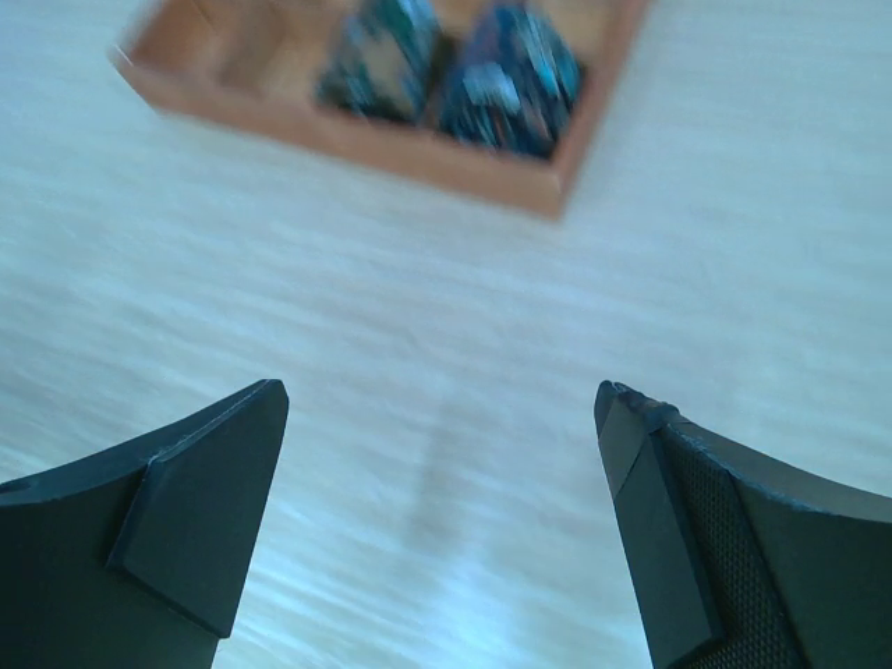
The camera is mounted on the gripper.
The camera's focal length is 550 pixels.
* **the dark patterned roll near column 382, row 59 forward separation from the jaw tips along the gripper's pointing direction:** 30.6 centimetres
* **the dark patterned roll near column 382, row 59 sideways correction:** Left: 4.4 centimetres
